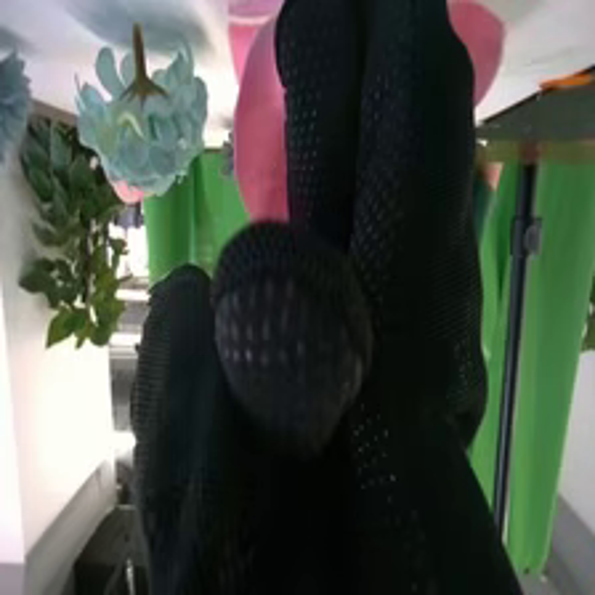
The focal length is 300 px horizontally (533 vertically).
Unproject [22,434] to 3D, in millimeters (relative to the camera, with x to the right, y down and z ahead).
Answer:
(-1972, 555, 2114)

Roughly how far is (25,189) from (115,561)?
6.107 feet

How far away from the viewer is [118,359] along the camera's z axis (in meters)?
3.172

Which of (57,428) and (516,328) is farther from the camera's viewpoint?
(57,428)

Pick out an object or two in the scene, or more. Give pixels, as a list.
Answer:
- pale blue flower [144,120]

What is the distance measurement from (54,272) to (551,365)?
294.0 centimetres

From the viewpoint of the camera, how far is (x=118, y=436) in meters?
3.143

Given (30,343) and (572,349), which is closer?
(572,349)

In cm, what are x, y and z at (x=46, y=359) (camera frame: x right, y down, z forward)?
(-191.0, 27.3, 223.6)

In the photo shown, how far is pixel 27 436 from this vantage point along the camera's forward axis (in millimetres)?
2156

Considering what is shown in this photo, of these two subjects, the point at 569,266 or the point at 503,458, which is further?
the point at 569,266

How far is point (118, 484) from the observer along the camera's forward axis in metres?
3.137

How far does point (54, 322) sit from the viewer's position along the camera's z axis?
2.167m

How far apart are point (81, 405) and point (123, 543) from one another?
82.0cm

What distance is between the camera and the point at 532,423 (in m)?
1.238

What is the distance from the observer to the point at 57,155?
1.990 m

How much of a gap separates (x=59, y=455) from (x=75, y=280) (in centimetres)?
90.2

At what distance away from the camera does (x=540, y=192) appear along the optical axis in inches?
49.90
